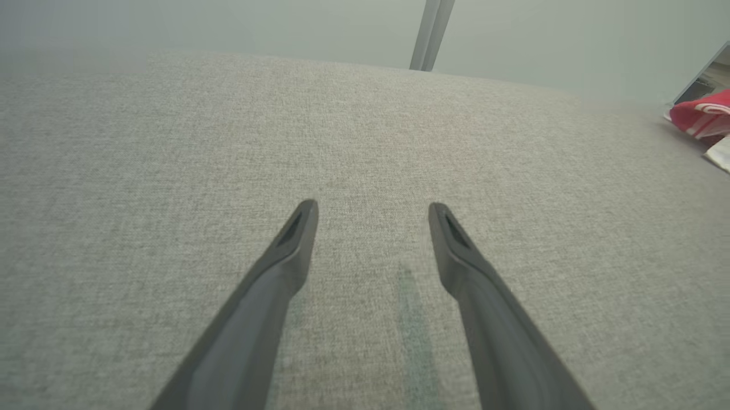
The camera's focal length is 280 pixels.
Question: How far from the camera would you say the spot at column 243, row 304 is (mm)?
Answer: 65 millimetres.

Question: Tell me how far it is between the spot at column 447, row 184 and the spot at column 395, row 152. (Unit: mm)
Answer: The distance is about 39 millimetres.

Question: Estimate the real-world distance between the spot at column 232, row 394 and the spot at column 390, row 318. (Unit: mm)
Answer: roughly 67 millimetres

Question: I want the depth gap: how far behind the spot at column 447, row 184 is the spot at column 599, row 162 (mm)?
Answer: By about 47 millimetres.

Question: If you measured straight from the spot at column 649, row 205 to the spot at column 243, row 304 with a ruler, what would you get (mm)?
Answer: That's roughly 255 millimetres.

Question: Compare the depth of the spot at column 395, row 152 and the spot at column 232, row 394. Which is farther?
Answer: It's the spot at column 395, row 152.

